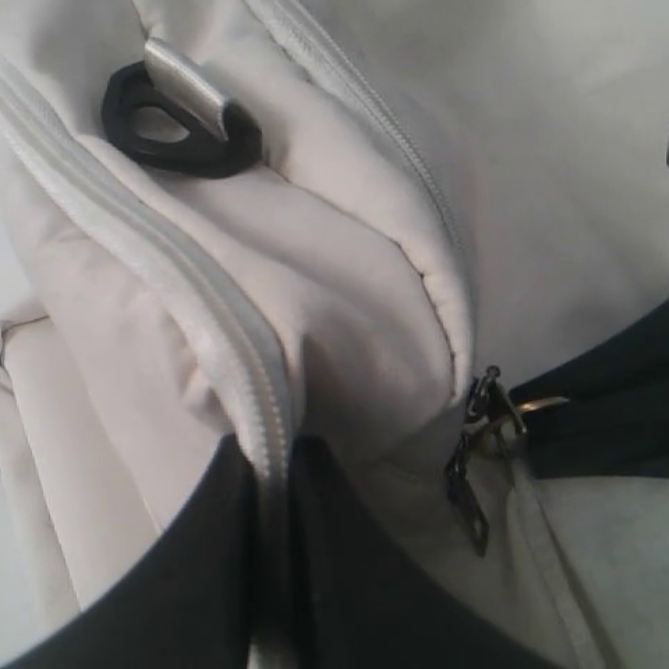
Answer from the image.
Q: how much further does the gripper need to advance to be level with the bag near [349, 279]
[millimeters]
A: The forward distance from the fingertips along the gripper's pointing direction to the bag near [349, 279] is 26 millimeters.
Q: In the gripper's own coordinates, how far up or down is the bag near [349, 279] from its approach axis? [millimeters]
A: For the arm to point straight at the bag near [349, 279], its up/down shift in the gripper's own frame is 29 millimeters up.
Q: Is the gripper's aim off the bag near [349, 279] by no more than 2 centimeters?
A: No
